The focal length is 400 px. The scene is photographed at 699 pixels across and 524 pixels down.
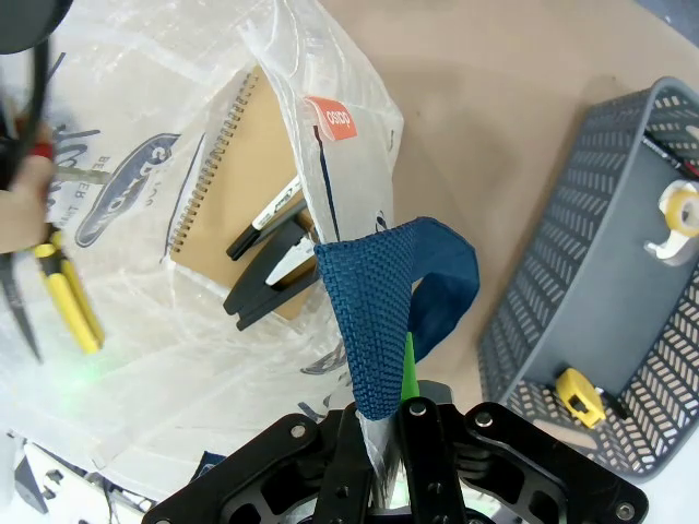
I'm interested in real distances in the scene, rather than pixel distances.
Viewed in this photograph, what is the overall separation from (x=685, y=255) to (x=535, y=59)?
0.831 feet

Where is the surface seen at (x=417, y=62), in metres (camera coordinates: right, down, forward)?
(0.058, -0.179, 0.307)

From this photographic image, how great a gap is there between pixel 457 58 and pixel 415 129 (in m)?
0.075

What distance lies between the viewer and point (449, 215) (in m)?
0.346

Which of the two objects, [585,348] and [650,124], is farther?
[585,348]

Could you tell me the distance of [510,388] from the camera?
24.8 cm

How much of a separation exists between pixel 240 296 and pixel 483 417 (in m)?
0.290

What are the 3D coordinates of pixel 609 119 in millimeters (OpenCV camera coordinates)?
(199, -115, 243)

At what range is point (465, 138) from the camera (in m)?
0.322

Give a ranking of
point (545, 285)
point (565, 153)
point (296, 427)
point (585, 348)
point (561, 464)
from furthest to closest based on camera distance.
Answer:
point (585, 348) > point (565, 153) > point (545, 285) > point (296, 427) > point (561, 464)

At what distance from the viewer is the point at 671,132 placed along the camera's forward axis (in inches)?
9.92

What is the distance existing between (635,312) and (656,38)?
289mm

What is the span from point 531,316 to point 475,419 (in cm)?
20.2

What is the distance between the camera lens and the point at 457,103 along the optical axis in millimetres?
314

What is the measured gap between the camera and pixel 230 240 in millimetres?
381

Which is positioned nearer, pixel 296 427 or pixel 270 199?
pixel 296 427

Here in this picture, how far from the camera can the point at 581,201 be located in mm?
256

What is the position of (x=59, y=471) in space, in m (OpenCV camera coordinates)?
(-0.645, 0.447, 0.622)

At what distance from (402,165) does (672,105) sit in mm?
240

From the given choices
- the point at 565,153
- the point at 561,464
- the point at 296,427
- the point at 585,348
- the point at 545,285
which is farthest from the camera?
the point at 585,348

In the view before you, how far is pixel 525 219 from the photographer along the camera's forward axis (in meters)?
0.338

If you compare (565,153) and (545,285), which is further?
(565,153)

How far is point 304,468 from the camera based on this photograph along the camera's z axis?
94 mm
